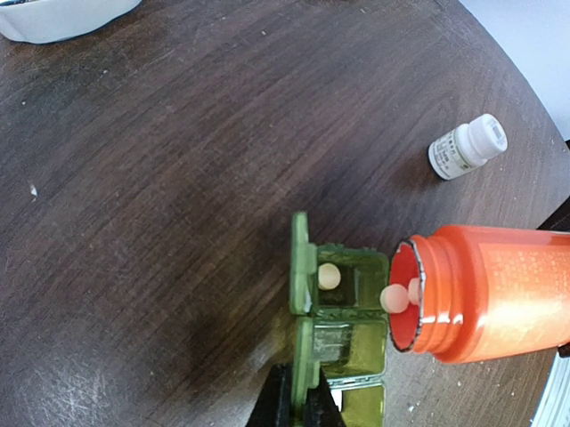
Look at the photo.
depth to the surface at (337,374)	11.4 cm
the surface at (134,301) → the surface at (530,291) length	15.1 cm
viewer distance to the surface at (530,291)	7.7 cm
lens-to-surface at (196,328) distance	11.8 cm
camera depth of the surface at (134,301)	11.2 cm
